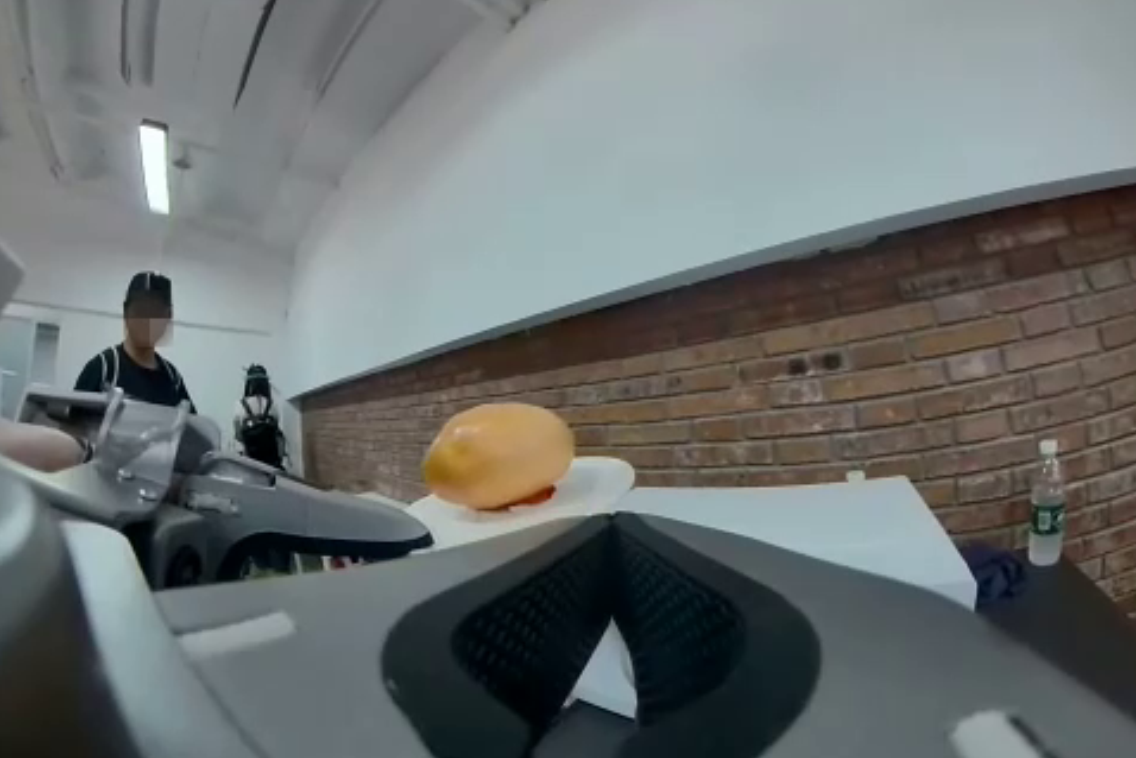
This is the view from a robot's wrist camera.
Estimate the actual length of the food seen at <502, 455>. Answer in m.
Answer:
~0.09 meters
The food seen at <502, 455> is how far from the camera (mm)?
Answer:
~191 millimeters
